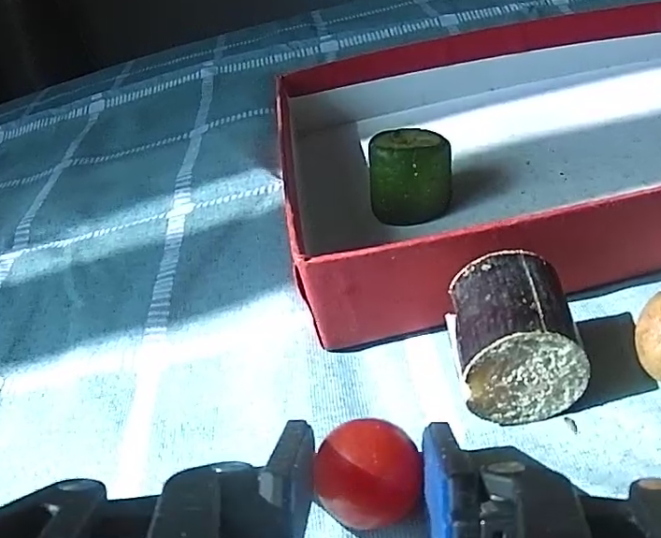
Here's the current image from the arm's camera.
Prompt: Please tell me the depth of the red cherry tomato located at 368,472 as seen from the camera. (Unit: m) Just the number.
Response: 0.140

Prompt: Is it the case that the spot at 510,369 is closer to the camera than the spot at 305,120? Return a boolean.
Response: true

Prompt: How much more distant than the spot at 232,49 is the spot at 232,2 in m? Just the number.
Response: 0.619

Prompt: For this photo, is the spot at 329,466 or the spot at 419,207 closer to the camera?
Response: spot at 329,466

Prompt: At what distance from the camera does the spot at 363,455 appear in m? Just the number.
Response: 0.142

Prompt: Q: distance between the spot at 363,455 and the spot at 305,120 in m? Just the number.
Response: 0.245

